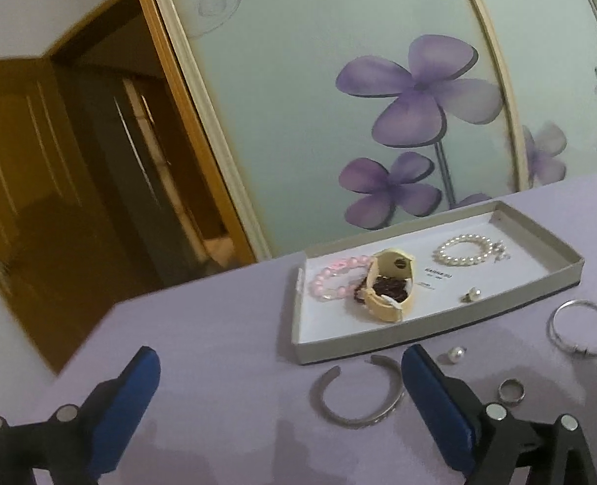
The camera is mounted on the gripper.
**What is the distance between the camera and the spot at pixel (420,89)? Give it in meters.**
~0.660 m

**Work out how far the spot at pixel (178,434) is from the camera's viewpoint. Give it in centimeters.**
~20.6 cm

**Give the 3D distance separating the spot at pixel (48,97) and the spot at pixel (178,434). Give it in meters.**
~1.849 m

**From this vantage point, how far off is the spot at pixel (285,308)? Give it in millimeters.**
~343 mm

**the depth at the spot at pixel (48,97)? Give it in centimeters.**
~110.0 cm

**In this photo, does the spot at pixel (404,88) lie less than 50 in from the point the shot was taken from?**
yes

